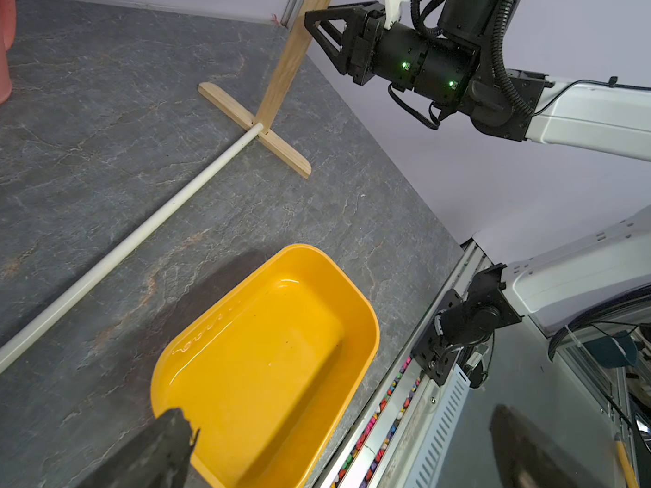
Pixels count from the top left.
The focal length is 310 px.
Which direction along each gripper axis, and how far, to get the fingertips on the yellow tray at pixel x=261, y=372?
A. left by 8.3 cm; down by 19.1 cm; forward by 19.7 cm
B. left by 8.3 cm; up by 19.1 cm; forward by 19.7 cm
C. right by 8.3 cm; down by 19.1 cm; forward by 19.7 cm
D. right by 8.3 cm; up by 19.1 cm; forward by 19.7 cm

A.

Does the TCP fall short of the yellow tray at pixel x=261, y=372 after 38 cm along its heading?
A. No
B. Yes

A.

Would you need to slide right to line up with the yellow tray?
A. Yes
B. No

B.

